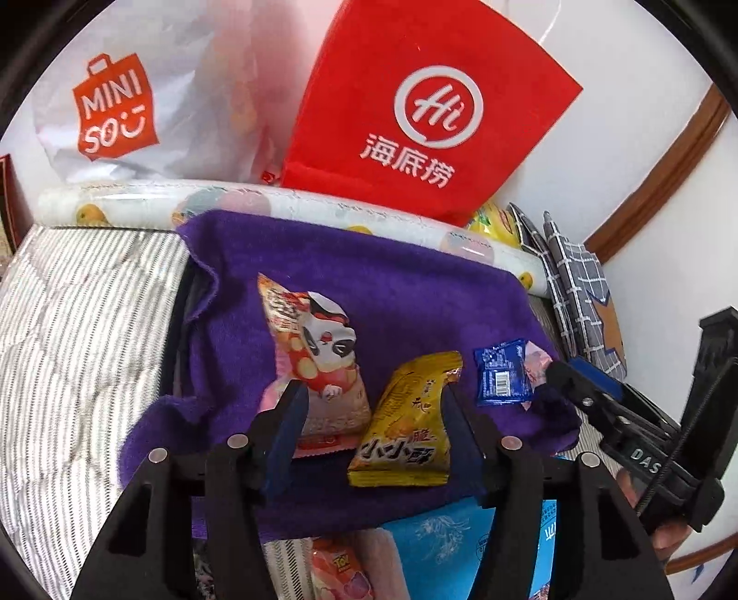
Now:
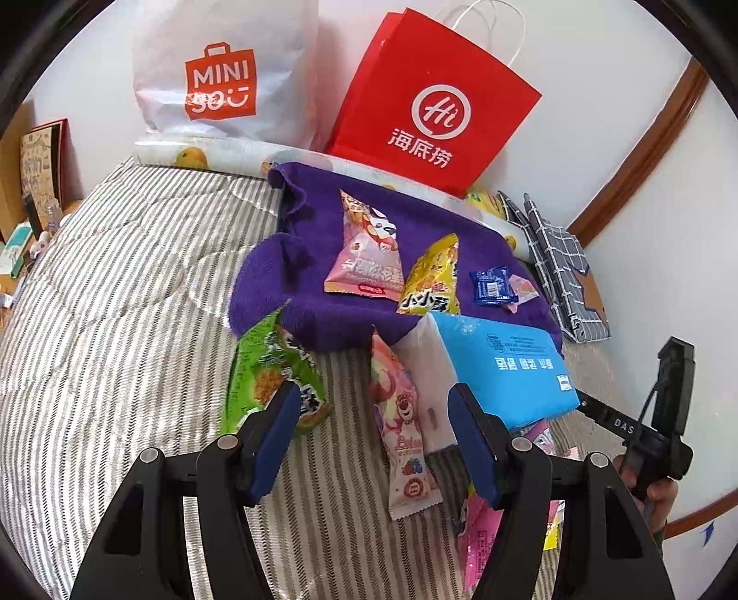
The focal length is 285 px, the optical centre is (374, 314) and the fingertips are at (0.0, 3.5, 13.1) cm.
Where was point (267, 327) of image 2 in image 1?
out of view
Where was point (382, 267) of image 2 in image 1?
[330, 421]
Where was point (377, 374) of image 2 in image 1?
[318, 590]
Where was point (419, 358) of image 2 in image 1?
[376, 567]
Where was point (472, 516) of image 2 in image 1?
out of view
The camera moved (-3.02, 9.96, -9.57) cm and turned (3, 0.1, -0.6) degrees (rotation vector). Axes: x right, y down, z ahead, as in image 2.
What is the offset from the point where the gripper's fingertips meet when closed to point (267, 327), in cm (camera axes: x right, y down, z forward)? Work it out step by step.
Same point in image 1: out of view, so can't triangulate
Depth by eye: about 12.3 cm
Right of the camera: about -4.9 cm
Down from the camera: about 0.6 cm
Offset = (right, down, depth) - fingertips = (-4.9, 0.6, 12.3) - (0.0, 3.5, 13.1) = (-4.9, -2.9, -0.8) cm
Between the fingers? no
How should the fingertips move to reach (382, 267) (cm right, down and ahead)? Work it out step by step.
Same point in image 1: (330, 421)
Lens distortion: small
Corrected for the turn = (330, 421) rotated by (-3, -0.1, 0.6) degrees = (327, 438)
Disparity in y = 438 - 267 = 171 px
Pixels from centre = 438 - 314 = 124 px
Depth = (focal length * move down - pixels from centre * move ahead) / disparity = (285 * 9.96 - 124 * (-9.57)) / 171 = (2838.6 - (-1186.68)) / 171 = 4025.28 / 171 = 23.5 cm
Right of the camera = (x - centre x) * depth / focal length = (382 - 374) * 23.5 / 285 = 0.7 cm
Down from the camera = (y - centre y) * depth / focal length = (267 - 314) * 23.5 / 285 = -3.9 cm
Offset = (right, down, depth) - fingertips = (0.7, -3.9, 23.5) - (0.0, 3.5, 13.1) = (0.7, -7.4, 10.4) cm
Between the fingers? no
